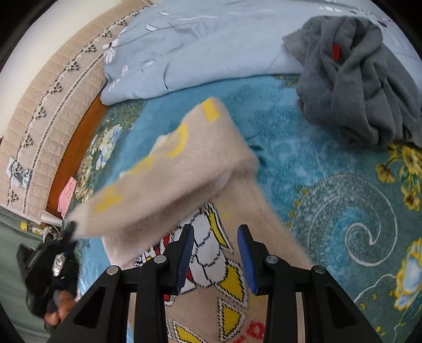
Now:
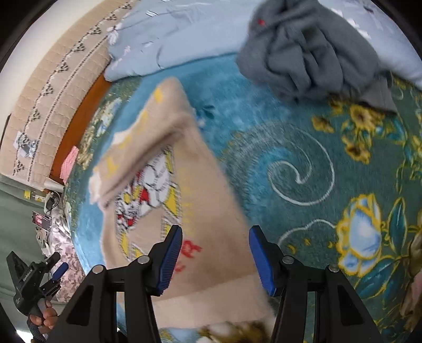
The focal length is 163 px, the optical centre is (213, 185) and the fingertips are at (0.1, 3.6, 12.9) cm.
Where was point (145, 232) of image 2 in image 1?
[191, 312]
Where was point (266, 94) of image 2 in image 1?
[326, 135]
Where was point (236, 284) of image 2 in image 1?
out of view
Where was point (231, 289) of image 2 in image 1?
out of view
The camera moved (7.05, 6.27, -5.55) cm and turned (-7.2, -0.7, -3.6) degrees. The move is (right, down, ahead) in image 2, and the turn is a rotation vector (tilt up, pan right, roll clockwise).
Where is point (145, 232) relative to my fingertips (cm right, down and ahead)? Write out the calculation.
In image 1: (191, 312)
Lens distortion: too large to triangulate
Estimated depth ≈ 23.1 cm
Right of the camera ≈ -10.7 cm
Down from the camera ≈ 7.3 cm
Offset = (right, down, depth) − fingertips = (-10.7, 7.3, 23.1) − (0.1, 3.6, 12.9) = (-10.8, 3.7, 10.2) cm
Would the fingertips close on that exact spot? no
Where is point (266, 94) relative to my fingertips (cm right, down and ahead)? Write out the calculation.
In image 1: (326, 135)
Lens distortion: too large to triangulate
Estimated depth ≈ 21.1 cm
Right of the camera ≈ 8.1 cm
Down from the camera ≈ -14.1 cm
Offset = (right, down, depth) − fingertips = (8.1, -14.1, 21.1) − (0.1, 3.6, 12.9) = (8.0, -17.7, 8.2) cm
Would the fingertips close on that exact spot? no
